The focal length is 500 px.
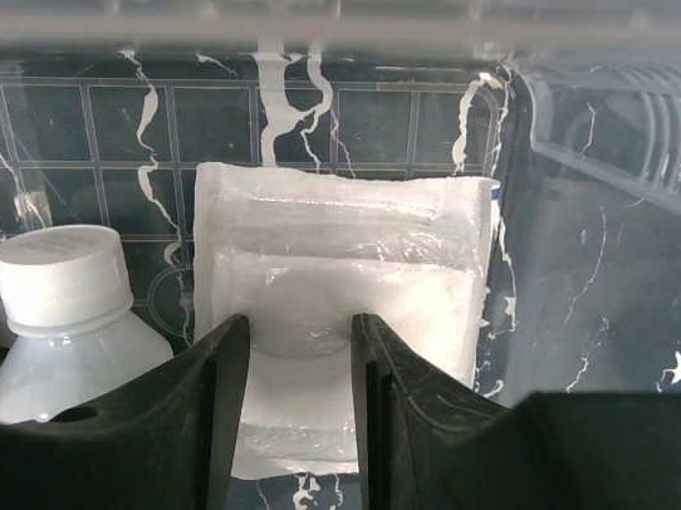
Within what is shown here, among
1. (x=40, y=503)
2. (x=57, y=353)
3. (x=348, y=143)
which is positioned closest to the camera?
(x=40, y=503)

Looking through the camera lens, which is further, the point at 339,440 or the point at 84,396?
the point at 339,440

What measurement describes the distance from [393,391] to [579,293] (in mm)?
107

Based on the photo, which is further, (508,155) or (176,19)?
(508,155)

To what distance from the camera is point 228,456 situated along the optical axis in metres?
0.112

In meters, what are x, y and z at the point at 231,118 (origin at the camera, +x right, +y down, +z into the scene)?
(-0.030, -0.037, 0.134)

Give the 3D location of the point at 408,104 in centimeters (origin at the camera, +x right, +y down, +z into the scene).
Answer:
(1.9, -4.1, 13.8)

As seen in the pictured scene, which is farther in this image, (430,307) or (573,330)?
(573,330)

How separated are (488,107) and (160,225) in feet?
0.327

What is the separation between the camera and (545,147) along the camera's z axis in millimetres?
145

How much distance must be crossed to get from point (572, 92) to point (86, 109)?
133mm

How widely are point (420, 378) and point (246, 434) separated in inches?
3.41

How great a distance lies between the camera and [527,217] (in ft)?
0.503

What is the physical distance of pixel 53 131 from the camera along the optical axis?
13.1 cm

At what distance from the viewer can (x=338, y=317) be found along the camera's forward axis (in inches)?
5.81

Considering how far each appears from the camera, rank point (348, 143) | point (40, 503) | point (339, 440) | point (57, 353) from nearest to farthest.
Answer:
point (40, 503)
point (57, 353)
point (348, 143)
point (339, 440)

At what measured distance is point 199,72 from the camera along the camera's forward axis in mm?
129

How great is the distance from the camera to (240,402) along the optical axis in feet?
0.423

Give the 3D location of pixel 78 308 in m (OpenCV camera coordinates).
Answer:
(-0.061, 0.012, 0.113)

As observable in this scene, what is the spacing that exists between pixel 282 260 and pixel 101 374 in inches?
2.19

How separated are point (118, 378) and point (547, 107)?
0.135m

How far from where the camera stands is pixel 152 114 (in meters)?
0.132

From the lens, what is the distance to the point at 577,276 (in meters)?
0.163
